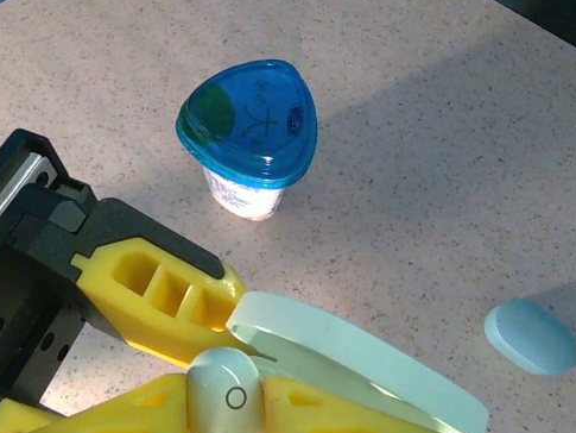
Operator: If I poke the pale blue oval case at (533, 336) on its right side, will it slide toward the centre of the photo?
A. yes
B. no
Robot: A. yes
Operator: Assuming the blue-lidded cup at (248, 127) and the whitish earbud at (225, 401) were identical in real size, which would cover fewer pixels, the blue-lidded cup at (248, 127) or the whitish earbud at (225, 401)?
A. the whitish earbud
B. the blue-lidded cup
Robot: B. the blue-lidded cup
